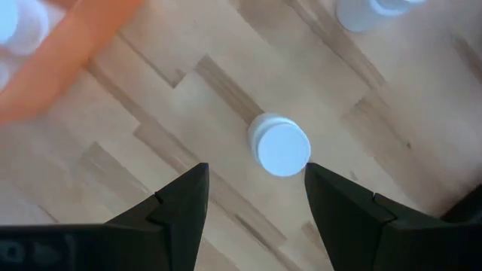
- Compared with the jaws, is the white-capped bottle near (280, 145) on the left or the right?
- right
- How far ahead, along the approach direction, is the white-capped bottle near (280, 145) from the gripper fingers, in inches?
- roughly 2.1 inches
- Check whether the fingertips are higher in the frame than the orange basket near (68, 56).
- no
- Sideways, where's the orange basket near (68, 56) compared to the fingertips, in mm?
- left by 140 millimetres
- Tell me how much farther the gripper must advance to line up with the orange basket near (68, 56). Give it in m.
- roughly 0.096 metres
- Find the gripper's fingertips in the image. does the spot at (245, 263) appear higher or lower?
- lower
